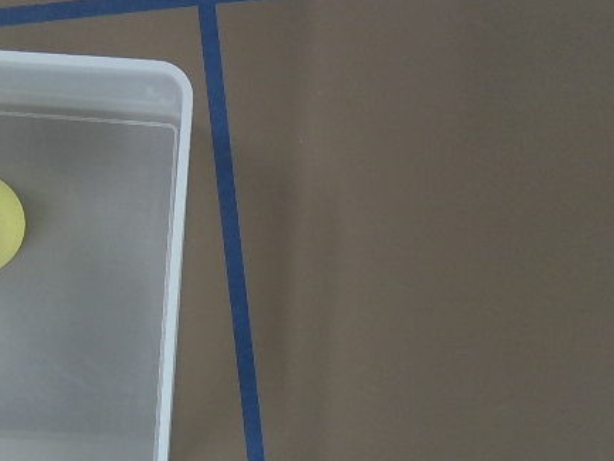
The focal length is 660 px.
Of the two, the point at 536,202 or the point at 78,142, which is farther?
the point at 536,202

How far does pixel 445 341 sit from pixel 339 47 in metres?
0.178

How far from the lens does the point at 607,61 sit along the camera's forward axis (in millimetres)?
387

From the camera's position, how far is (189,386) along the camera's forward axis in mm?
375

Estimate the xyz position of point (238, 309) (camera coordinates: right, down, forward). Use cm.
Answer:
(-3.9, 4.5, 37.5)

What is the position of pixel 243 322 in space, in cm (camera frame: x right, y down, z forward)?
(-3.7, 5.3, 37.6)

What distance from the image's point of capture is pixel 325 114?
1.227 ft

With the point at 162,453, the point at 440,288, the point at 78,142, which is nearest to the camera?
the point at 162,453

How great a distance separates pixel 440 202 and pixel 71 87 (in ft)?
0.685

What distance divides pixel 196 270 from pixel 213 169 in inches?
2.29

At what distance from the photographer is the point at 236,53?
368 mm

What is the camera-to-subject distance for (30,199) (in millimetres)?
361

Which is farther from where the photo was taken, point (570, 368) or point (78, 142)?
point (570, 368)

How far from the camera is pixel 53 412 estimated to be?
1.206 ft

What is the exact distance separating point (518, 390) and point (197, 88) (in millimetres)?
253

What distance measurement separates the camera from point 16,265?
14.24 inches

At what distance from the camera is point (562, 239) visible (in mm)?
390

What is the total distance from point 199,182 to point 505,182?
174 mm

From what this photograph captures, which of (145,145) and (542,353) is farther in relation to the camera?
(542,353)

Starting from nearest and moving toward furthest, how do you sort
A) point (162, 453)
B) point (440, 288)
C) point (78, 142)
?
1. point (162, 453)
2. point (78, 142)
3. point (440, 288)

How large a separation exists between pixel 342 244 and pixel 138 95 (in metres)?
0.141

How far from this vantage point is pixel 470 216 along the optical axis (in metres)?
0.384

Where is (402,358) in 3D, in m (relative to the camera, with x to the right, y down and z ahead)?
(0.054, 0.073, 0.385)
